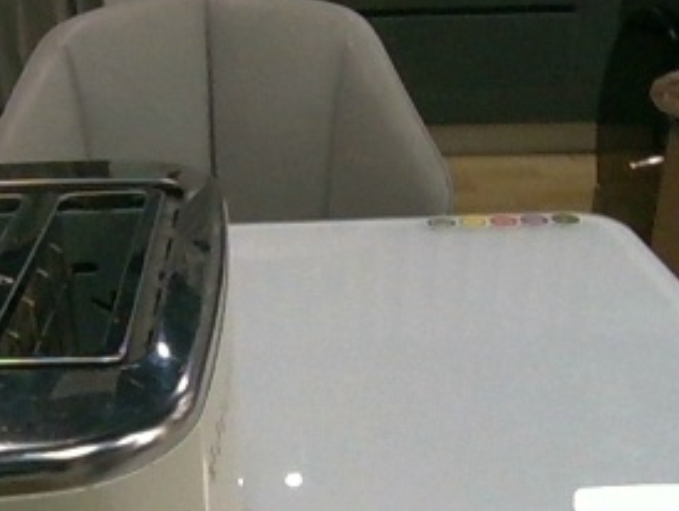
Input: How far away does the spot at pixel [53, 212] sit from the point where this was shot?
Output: 413 millimeters
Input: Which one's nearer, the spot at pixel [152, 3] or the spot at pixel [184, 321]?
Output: The spot at pixel [184, 321]
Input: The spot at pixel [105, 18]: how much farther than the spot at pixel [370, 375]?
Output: 408 millimeters
